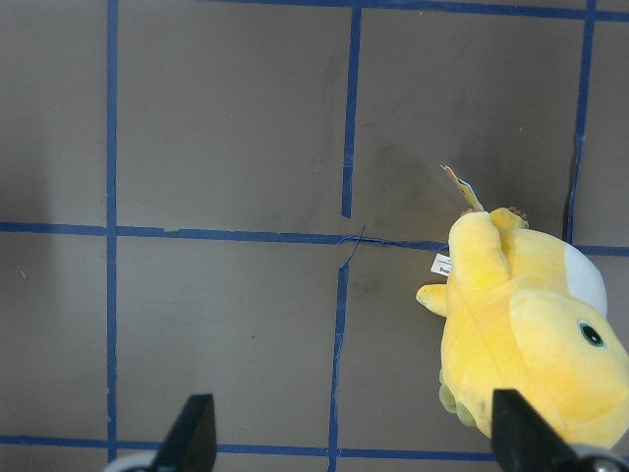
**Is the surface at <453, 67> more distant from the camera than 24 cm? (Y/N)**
Y

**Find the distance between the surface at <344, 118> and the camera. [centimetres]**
45.6 cm

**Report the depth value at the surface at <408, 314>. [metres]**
0.480 m

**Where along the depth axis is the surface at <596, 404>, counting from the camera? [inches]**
10.6 in

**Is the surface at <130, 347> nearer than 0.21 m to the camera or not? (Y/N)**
N

